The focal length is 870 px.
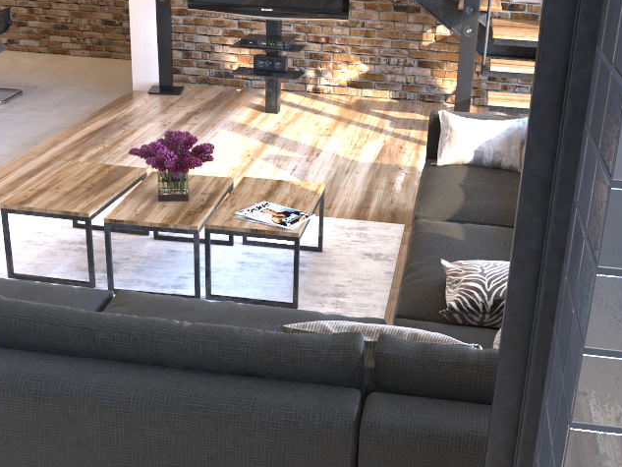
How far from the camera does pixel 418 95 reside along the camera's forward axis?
7369mm

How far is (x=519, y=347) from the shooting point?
2.22 feet

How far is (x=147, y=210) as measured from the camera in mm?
3753

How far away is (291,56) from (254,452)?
5.78 m

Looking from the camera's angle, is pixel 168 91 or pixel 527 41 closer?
pixel 527 41

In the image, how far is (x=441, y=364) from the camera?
2008 millimetres

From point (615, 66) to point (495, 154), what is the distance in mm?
3980

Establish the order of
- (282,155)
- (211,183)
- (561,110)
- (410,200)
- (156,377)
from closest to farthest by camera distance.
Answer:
(561,110), (156,377), (211,183), (410,200), (282,155)

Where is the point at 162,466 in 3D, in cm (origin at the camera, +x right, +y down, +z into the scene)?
(-35, 55, 208)

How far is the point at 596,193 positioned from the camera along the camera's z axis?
495mm

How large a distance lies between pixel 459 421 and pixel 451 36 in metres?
5.65

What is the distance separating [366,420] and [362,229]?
2669mm

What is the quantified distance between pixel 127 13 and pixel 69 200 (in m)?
6.03

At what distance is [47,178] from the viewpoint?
13.5 feet

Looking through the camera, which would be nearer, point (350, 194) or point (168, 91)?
point (350, 194)

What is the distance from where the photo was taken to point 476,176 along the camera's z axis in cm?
427

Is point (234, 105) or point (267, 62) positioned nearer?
point (267, 62)

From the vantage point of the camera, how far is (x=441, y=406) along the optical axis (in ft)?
6.55

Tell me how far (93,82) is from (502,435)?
8.28 m

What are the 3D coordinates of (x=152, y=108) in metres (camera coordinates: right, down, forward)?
(-1.22, -0.97, 6.82)

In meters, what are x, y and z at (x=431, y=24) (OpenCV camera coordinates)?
(0.99, -1.72, 7.13)

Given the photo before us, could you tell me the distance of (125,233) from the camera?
4430 millimetres

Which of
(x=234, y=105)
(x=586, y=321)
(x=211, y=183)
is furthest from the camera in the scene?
(x=234, y=105)
